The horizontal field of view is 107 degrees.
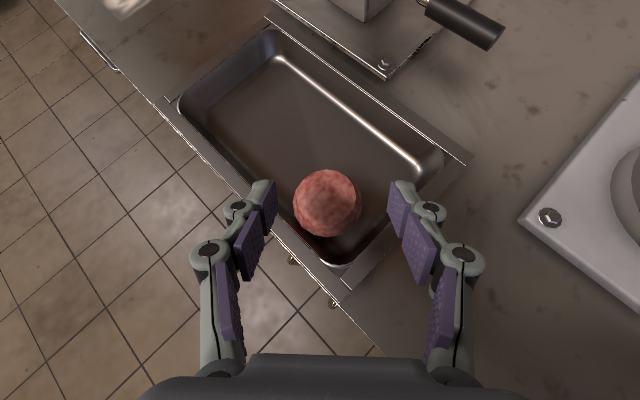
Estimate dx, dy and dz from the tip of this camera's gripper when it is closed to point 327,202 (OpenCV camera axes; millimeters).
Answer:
(-2, -2, 46)

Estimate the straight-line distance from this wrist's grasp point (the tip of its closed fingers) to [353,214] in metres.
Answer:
0.059

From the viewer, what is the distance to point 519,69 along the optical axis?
0.267 m

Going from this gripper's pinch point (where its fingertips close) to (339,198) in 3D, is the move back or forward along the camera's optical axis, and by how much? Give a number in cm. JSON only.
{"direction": "forward", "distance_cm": 4.7}

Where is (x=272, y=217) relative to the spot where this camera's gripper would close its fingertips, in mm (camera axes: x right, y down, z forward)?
(-35, 6, 1)

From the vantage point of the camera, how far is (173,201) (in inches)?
46.64

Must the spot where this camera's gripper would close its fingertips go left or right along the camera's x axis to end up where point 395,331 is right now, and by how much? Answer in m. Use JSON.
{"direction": "right", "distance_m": 0.058}

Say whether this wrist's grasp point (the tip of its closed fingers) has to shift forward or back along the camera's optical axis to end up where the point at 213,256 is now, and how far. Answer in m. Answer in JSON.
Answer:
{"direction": "back", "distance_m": 0.050}

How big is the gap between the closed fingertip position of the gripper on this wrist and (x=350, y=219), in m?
0.058

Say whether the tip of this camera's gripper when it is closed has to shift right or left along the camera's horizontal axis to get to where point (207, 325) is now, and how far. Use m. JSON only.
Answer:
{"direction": "left", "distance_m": 0.042}

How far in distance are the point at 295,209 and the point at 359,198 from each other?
0.055 metres

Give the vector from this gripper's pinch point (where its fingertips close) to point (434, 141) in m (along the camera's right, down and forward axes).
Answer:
(0.095, -0.057, 0.073)

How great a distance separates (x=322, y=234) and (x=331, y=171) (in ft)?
0.175

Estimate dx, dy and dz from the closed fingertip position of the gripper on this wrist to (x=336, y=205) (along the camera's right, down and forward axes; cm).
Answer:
(0.6, 0.0, 4.6)

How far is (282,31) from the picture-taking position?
0.863 feet

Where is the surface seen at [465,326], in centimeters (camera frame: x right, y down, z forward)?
(4.4, 3.8, 7.2)

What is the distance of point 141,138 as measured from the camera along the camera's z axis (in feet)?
4.274

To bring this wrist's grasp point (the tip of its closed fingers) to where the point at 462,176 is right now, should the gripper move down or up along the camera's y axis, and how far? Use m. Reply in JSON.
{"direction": "up", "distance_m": 0.028}

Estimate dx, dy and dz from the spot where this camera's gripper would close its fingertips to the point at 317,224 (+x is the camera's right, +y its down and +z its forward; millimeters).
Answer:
(-9, 15, 49)

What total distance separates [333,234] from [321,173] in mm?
52
